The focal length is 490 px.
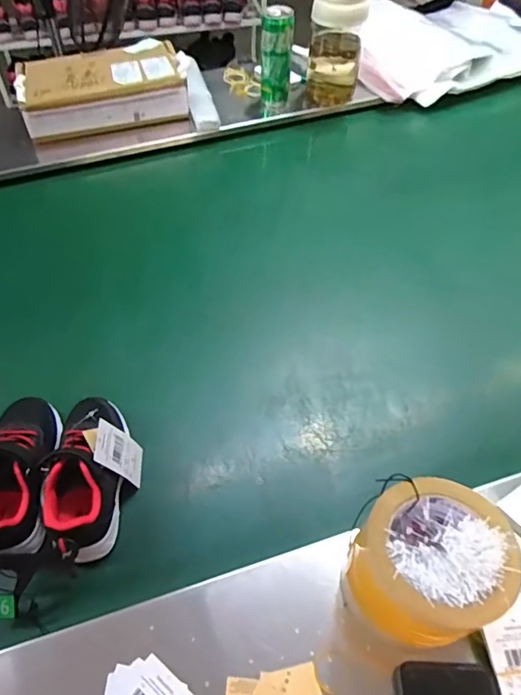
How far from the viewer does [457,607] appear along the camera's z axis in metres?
0.316

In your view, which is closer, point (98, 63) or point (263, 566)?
point (263, 566)

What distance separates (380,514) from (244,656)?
17.5 centimetres

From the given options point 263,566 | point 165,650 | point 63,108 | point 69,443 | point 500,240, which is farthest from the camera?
point 63,108

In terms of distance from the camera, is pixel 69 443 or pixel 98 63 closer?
pixel 69 443

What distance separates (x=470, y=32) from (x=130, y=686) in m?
1.347

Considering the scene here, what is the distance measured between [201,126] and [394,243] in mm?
444

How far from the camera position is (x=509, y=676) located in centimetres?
36.8

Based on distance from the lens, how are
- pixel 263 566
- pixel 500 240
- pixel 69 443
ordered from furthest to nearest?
pixel 500 240, pixel 69 443, pixel 263 566

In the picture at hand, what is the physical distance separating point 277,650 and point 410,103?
1.007 metres

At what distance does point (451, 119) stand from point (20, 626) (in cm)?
110.8

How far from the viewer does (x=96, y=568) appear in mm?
456

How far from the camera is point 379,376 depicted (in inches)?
24.33

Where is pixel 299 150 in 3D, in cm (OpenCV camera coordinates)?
(7.4, -39.5, 106.6)

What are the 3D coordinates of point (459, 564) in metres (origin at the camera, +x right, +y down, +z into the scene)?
(0.137, 0.153, 0.334)

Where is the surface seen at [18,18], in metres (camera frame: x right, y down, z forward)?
(-0.893, -1.181, 1.871)

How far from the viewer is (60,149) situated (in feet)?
2.941

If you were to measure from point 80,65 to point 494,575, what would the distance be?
1.020m

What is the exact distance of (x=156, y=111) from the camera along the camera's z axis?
93.1 centimetres

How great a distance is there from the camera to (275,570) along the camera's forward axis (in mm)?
438

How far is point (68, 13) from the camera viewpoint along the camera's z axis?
1348 mm

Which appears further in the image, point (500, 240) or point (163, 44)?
point (163, 44)

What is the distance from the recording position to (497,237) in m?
0.757
